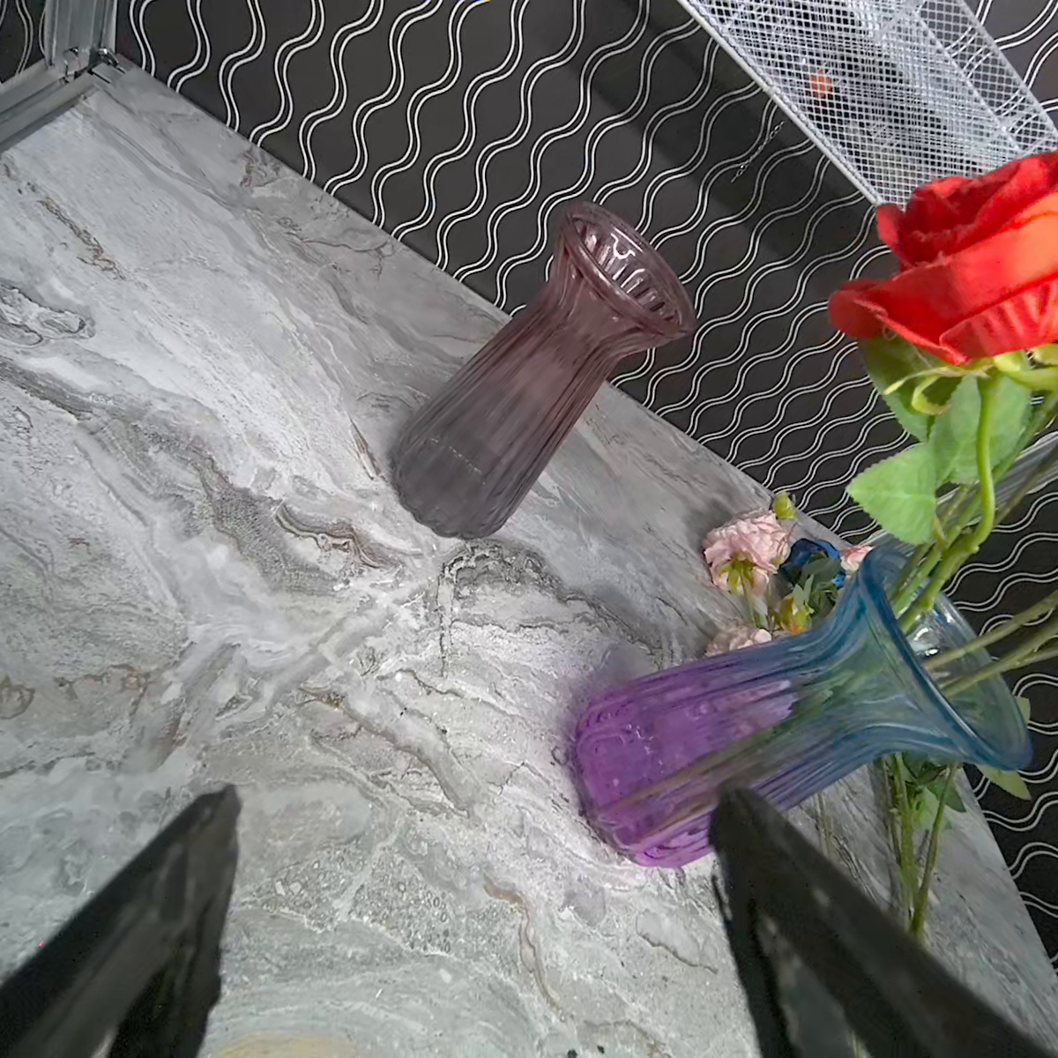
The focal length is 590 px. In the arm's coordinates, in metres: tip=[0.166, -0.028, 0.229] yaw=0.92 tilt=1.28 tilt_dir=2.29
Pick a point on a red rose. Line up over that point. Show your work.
Red rose: at (1015, 248)
Spot straight below the gripper: (167, 985)
Error right in the image ≈ 0.114 m
Error up in the image ≈ 0.139 m
Image right, in the arm's axes = (cos(yaw), sin(yaw)) = (cos(0.92), sin(0.92)) = (0.606, 0.796)
Image up, in the arm's axes = (-sin(yaw), cos(yaw)) = (-0.796, 0.606)
Move = error right * image right + error up * image up = 0.114 * (0.606, 0.796) + 0.139 * (-0.796, 0.606) = (-0.042, 0.175) m
Goal = tip + move = (0.166, -0.028) + (-0.042, 0.175) = (0.124, 0.147) m
Length of the move = sqrt((-0.042)^2 + 0.175^2) = 0.180 m
Lined up already (within 0.02 m)? 0.180 >= 0.02, so no
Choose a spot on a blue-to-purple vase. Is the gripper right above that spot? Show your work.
Blue-to-purple vase: at (779, 714)
Spot straight below the gripper: (167, 985)
Error right in the image ≈ 0.223 m
Error up in the image ≈ 0.101 m
Image right, in the arm's axes = (cos(yaw), sin(yaw)) = (cos(0.92), sin(0.92)) = (0.606, 0.796)
Image up, in the arm's axes = (-sin(yaw), cos(yaw)) = (-0.796, 0.606)
Move = error right * image right + error up * image up = 0.223 * (0.606, 0.796) + 0.101 * (-0.796, 0.606) = (0.055, 0.239) m
Goal = tip + move = (0.166, -0.028) + (0.055, 0.239) = (0.221, 0.211) m
Length of the move = sqrt(0.055^2 + 0.239^2) = 0.245 m
Lined up (within 0.02 m)? 0.245 >= 0.02, so no
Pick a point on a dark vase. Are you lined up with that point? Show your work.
Dark vase: at (473, 450)
Spot straight below the gripper: (167, 985)
Error right in the image ≈ 0.083 m
Error up in the image ≈ 0.262 m
Image right, in the arm's axes = (cos(yaw), sin(yaw)) = (cos(0.92), sin(0.92)) = (0.606, 0.796)
Image up, in the arm's axes = (-sin(yaw), cos(yaw)) = (-0.796, 0.606)
Move = error right * image right + error up * image up = 0.083 * (0.606, 0.796) + 0.262 * (-0.796, 0.606) = (-0.158, 0.225) m
Goal = tip + move = (0.166, -0.028) + (-0.158, 0.225) = (0.008, 0.197) m
Length of the move = sqrt((-0.158)^2 + 0.225^2) = 0.275 m
Lined up (within 0.02 m)? 0.275 >= 0.02, so no
